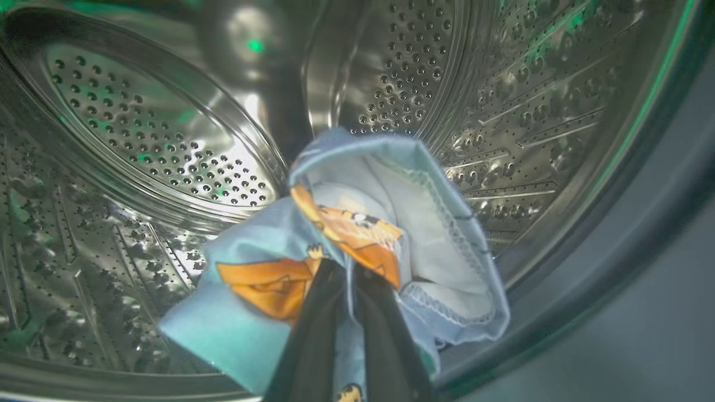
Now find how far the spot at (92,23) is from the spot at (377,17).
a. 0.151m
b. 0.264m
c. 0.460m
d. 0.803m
b
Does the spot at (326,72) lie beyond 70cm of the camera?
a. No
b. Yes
a
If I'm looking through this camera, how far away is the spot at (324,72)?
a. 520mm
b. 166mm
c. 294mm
c
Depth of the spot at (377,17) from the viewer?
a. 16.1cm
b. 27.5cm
b
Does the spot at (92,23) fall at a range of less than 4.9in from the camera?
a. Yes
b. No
b
